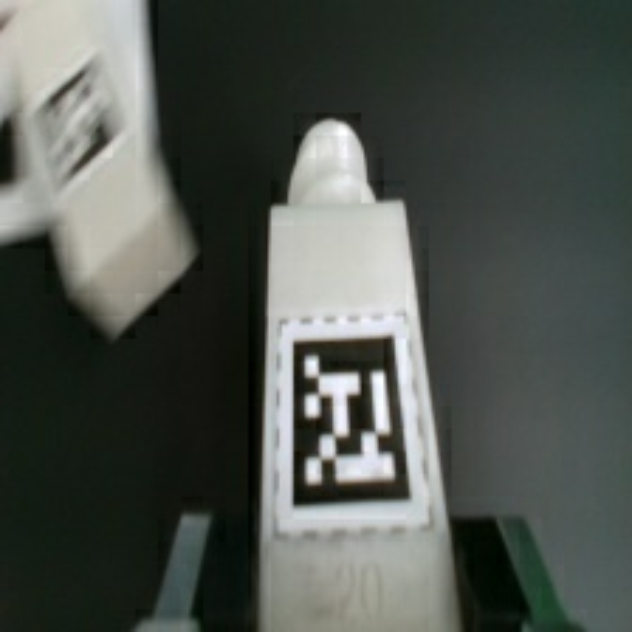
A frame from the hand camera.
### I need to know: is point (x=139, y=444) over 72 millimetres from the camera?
yes

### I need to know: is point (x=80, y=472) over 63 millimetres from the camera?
yes

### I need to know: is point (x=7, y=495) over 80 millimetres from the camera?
yes

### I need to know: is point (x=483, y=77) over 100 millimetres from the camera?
yes

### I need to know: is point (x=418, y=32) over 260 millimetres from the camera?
no

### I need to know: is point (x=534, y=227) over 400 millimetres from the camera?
no

